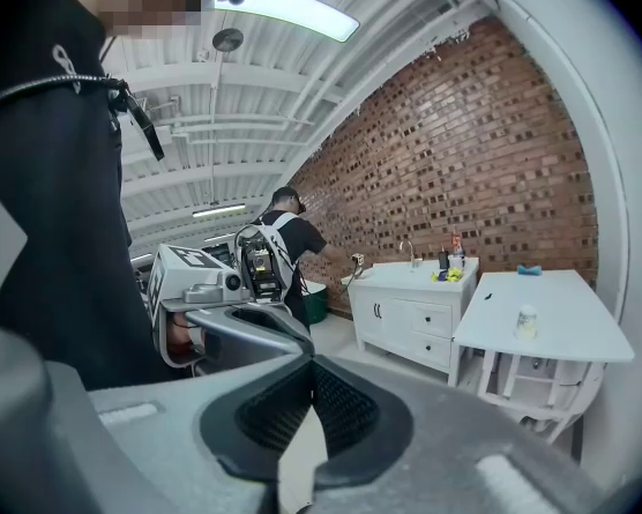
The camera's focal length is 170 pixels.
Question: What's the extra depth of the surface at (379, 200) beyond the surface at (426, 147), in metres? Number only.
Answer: 0.5

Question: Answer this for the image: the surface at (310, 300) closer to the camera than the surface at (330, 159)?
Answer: no

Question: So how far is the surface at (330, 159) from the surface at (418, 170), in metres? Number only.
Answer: 1.1

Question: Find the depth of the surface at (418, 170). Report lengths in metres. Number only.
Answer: 1.2

